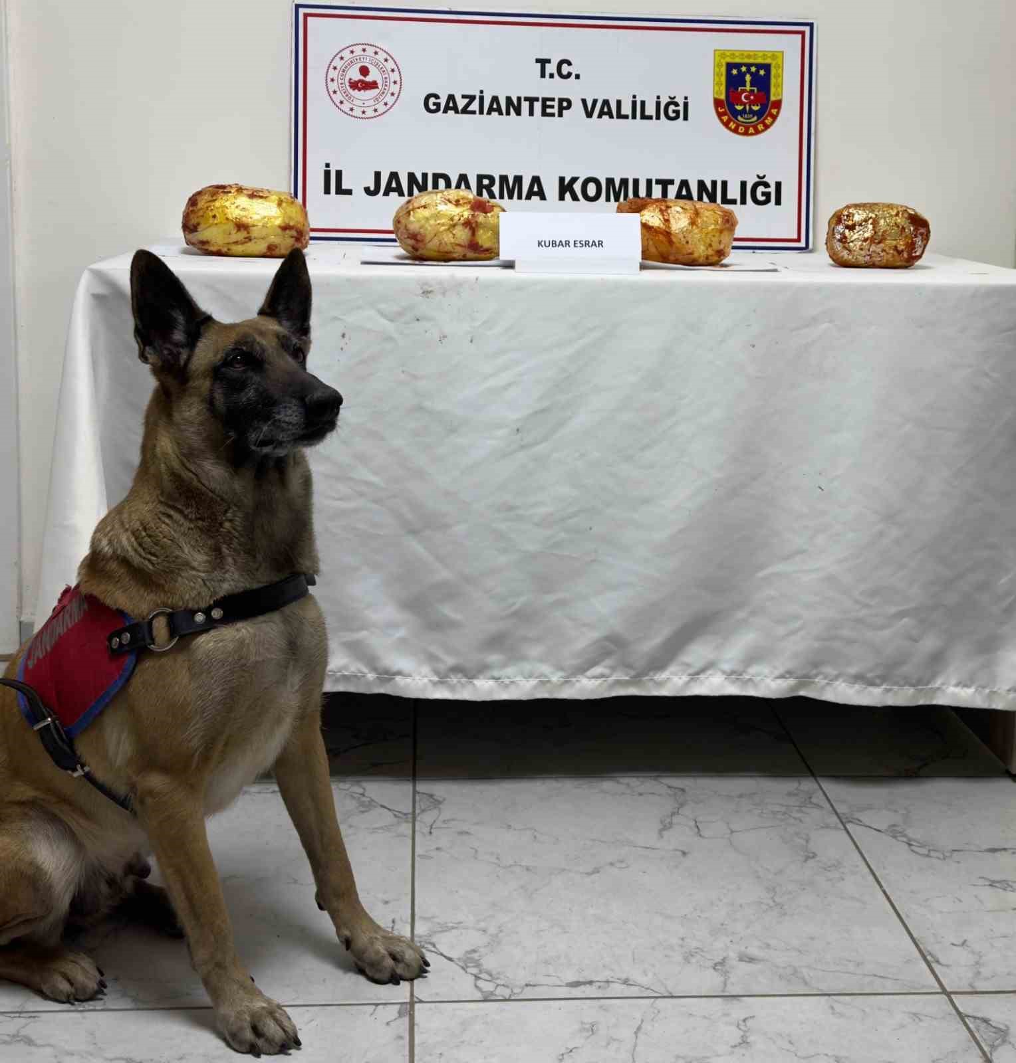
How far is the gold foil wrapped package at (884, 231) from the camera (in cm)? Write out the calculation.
Edge pixels: (826, 234), (930, 236)
True size ≈ 18.2 cm
Size in the image = √((930 - 826)² + (236 - 234)²) = 104 px
Focal length ≈ 1320 px
Depth = focal length × true size / size in the image = 1320 × 18.2 / 104 = 231.0 cm
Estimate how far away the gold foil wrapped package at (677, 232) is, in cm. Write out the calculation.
Edge pixels: (616, 210), (737, 222)
True size ≈ 21.1 cm
Size in the image = √((737 - 616)² + (222 - 210)²) = 122 px
Depth = focal length × true size / size in the image = 1320 × 21.1 / 122 = 228.3 cm
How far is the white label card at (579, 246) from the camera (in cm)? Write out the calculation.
Edge pixels: (498, 242), (641, 244)
True size ≈ 23.6 cm
Size in the image = √((641 - 498)² + (244 - 242)²) = 143 px
Depth = focal length × true size / size in the image = 1320 × 23.6 / 143 = 217.8 cm
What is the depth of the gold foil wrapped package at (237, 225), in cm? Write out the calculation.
Edge pixels: (181, 218), (309, 225)
True size ≈ 22.0 cm
Size in the image = √((309 - 181)² + (225 - 218)²) = 128 px
Depth = focal length × true size / size in the image = 1320 × 22.0 / 128 = 226.9 cm
